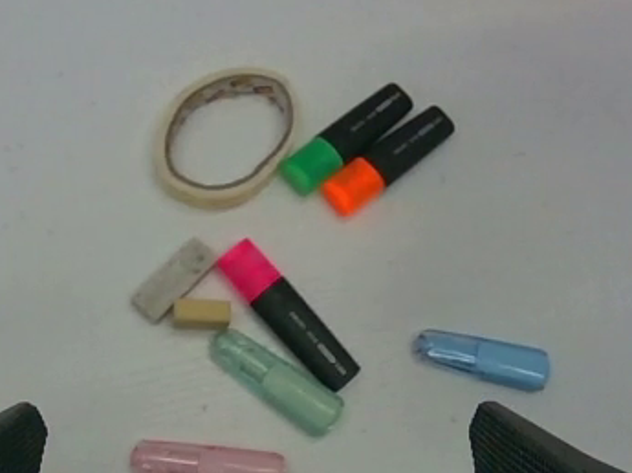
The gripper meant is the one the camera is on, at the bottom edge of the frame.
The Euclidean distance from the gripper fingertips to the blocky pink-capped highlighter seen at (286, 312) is 27.2 cm.
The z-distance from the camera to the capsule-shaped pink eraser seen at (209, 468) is 39.0 cm.
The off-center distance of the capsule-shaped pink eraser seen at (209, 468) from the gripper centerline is 3.4 cm to the left.
